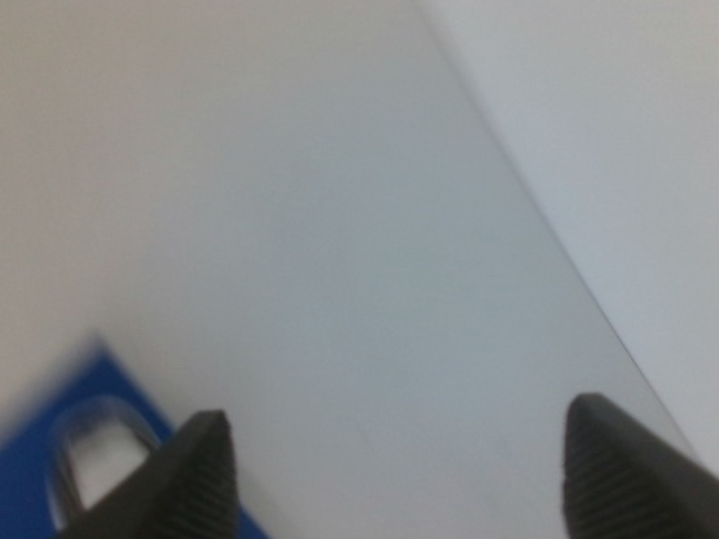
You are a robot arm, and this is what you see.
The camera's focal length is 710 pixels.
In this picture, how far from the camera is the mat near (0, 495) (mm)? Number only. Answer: 337
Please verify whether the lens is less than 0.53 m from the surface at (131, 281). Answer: yes
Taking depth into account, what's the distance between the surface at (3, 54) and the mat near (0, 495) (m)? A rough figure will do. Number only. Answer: 0.20
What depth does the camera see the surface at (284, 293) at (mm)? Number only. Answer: 420
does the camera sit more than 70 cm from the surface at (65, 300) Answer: no
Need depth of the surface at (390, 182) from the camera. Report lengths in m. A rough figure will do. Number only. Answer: 0.47
